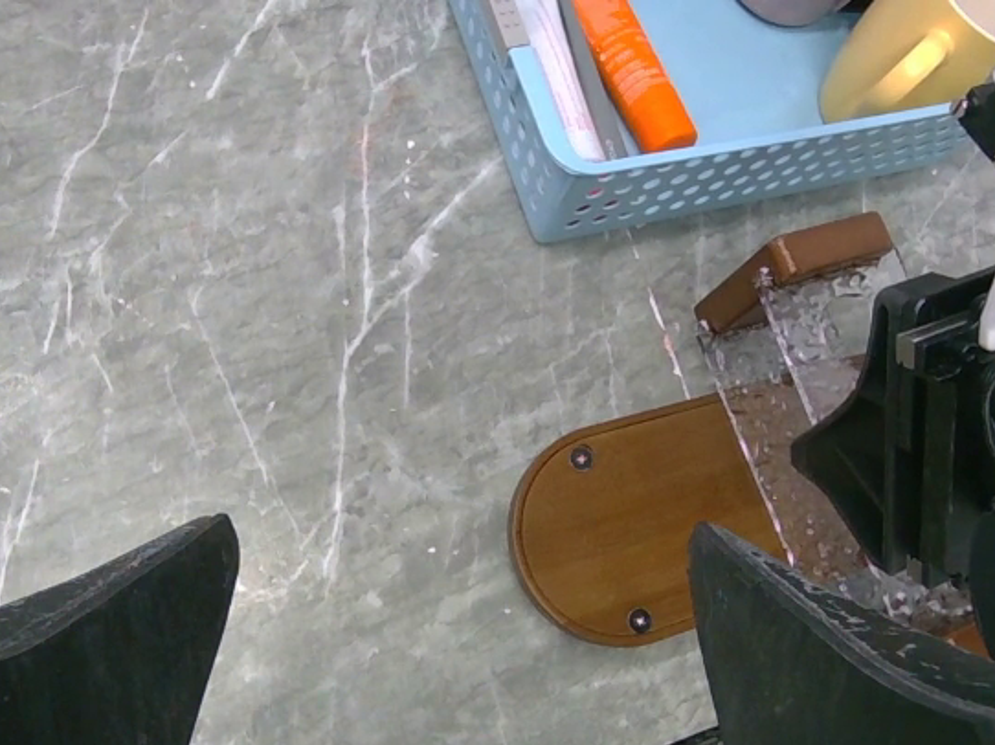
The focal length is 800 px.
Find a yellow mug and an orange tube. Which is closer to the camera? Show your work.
Yellow mug: at (924, 46), depth ≈ 36.8 cm
Orange tube: at (652, 111), depth ≈ 41.2 cm
Compare the depths: 36.8 < 41.2
Closer: yellow mug
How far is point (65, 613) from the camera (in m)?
0.095
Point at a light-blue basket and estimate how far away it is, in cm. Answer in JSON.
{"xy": [744, 65], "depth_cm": 46.5}
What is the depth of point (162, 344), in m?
0.361
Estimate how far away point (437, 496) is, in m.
0.371
